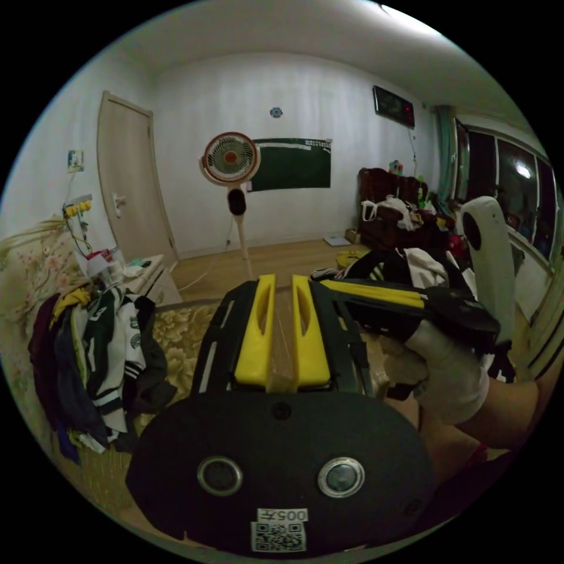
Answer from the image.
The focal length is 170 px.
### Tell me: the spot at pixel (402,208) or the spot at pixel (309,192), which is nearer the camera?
The spot at pixel (402,208).

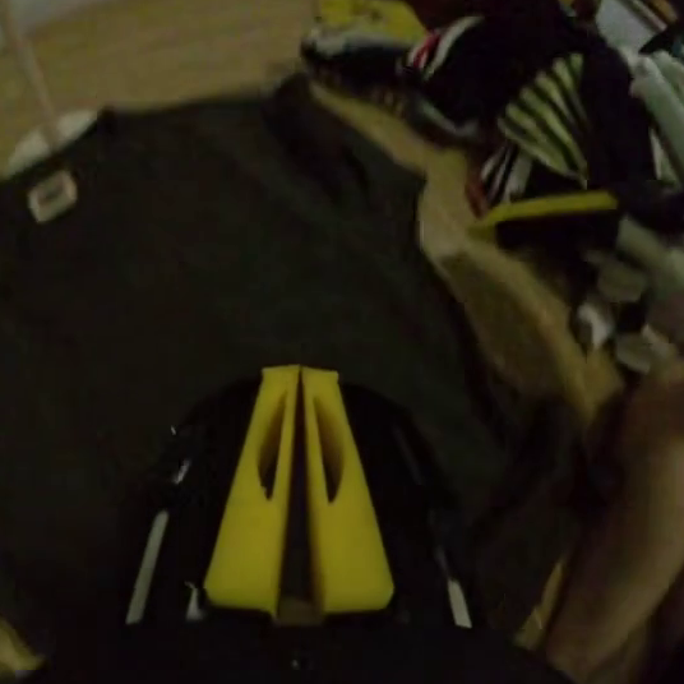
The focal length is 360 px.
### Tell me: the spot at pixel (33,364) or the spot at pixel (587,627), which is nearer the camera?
The spot at pixel (33,364).

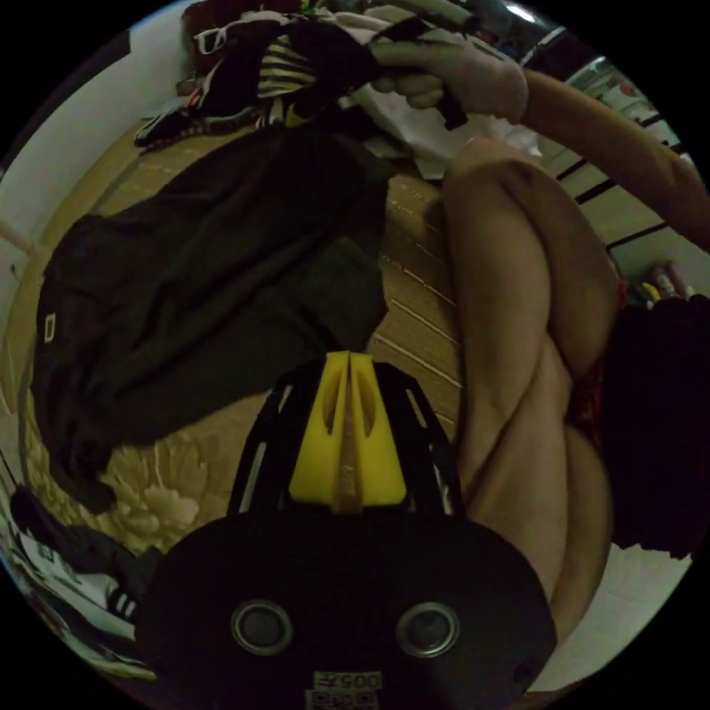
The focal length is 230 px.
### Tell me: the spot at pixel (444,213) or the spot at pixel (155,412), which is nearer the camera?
The spot at pixel (155,412).

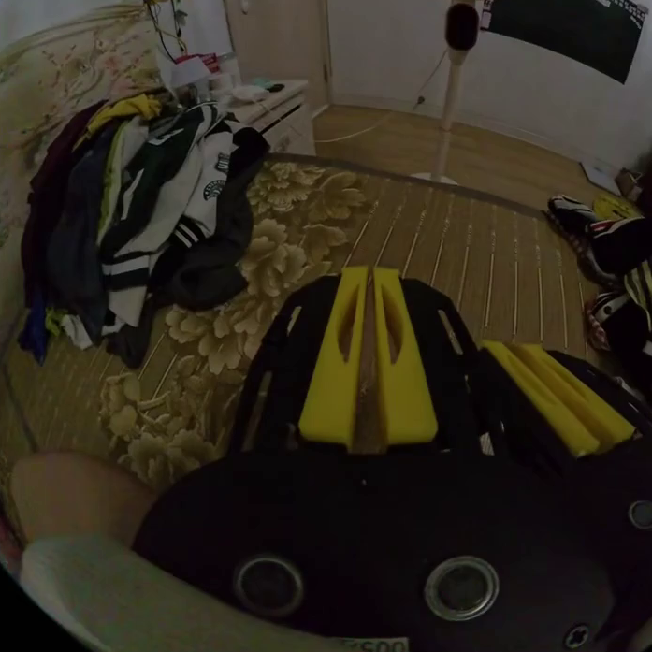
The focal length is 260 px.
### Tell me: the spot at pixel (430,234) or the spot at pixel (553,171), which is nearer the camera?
The spot at pixel (430,234).

